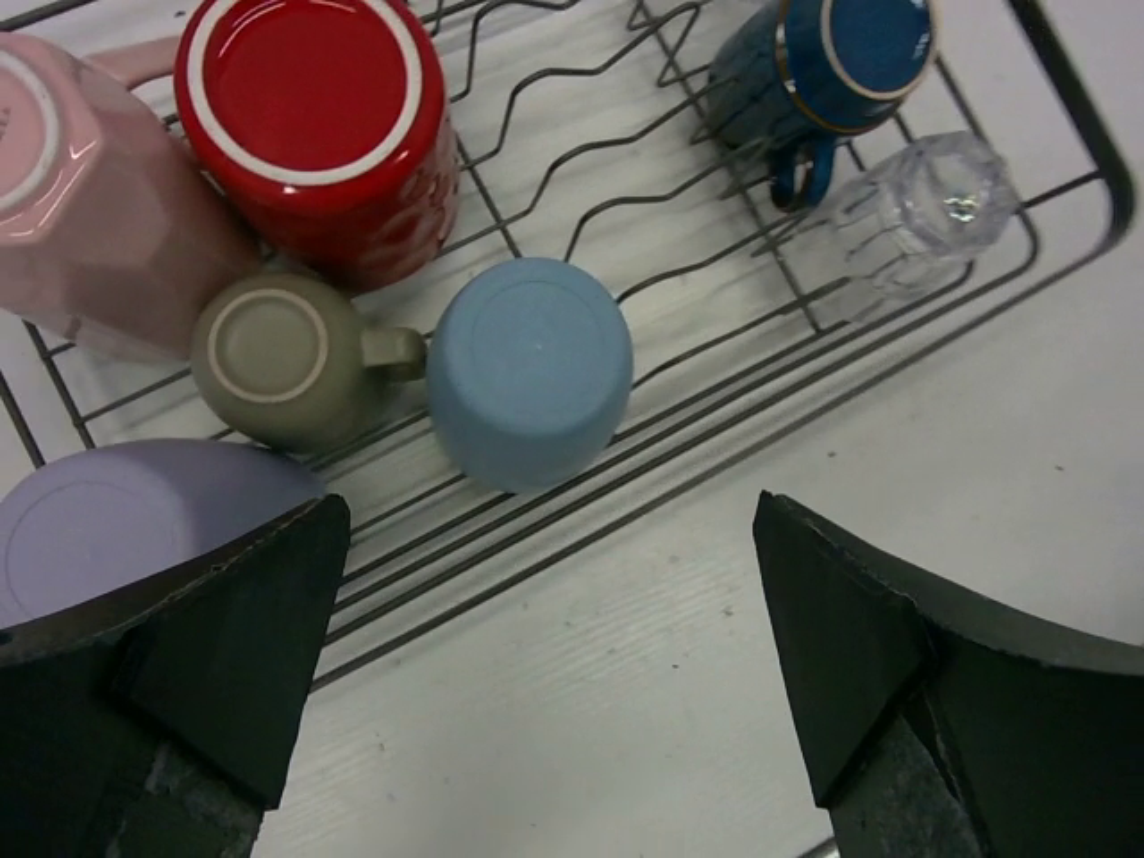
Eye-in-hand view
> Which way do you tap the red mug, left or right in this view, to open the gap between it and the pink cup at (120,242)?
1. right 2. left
1.
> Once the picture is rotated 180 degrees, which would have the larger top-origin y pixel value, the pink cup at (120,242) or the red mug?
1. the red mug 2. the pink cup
1.
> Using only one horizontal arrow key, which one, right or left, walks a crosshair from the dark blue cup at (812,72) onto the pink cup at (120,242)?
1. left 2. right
1.
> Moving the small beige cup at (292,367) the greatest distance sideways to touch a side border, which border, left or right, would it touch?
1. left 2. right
2.
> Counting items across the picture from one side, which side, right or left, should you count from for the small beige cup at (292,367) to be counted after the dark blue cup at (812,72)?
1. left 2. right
2.
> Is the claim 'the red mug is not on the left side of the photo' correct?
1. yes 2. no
2.
